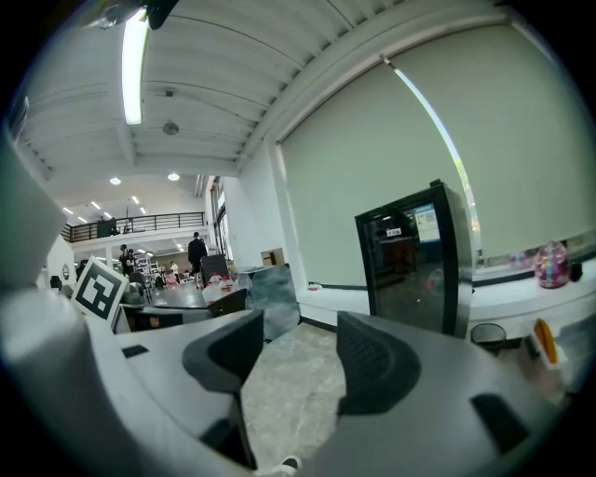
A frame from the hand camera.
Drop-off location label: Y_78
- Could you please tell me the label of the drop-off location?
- The drop-off location is labelled Y_78.
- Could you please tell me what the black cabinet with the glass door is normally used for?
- Keeping food and drinks cold
- Can you tell me whether pixel (x=363, y=153) or the fridge at (x=420, y=261) is closer to the camera?
- the fridge at (x=420, y=261)
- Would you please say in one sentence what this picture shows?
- A fisheye view past two dark gripper fingers shows a bright indoor workspace with a black glass-door fridge in front of pale green blinds.
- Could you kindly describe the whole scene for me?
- The camera looks past a gripper's dark fingers into a large white room with a high ceiling and bright lights. A black glass-door fridge stands by pale green window blinds on the right, with a pink container on the ledge beyond it. On the left there is a black-and-white square marker, and further back are people, furniture and an upper level with a railing.
